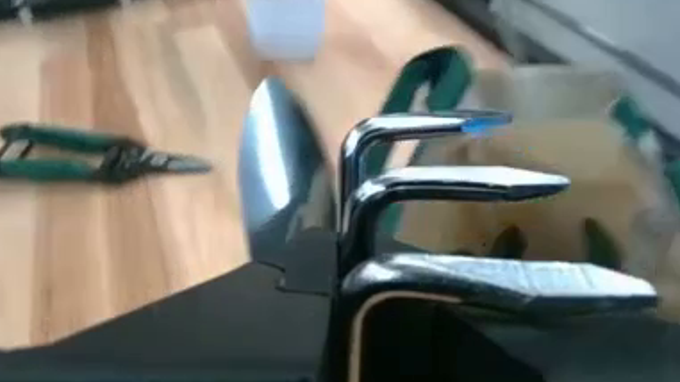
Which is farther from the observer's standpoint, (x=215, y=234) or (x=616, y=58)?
(x=616, y=58)

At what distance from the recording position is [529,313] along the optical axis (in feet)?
0.21

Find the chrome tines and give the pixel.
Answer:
(464, 191)

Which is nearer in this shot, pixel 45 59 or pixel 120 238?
pixel 120 238

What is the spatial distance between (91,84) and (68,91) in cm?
2.1

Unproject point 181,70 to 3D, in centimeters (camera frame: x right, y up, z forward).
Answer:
(-14.4, 10.9, 51.0)

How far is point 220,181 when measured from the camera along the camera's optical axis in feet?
1.31

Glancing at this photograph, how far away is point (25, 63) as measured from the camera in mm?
521

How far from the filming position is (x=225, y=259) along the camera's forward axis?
1.135ft

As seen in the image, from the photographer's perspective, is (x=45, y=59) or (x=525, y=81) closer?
(x=525, y=81)

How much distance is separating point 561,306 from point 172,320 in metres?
0.04

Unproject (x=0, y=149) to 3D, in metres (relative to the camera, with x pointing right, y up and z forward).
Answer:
(-0.245, 0.030, 0.396)

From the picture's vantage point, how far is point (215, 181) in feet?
1.31

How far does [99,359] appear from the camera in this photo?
0.04 metres

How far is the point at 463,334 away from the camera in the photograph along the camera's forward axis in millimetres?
61

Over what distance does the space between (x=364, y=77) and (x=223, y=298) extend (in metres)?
0.45

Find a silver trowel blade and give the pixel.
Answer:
(277, 168)

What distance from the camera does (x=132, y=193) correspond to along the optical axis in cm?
38.8

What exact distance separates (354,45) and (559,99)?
34.9cm
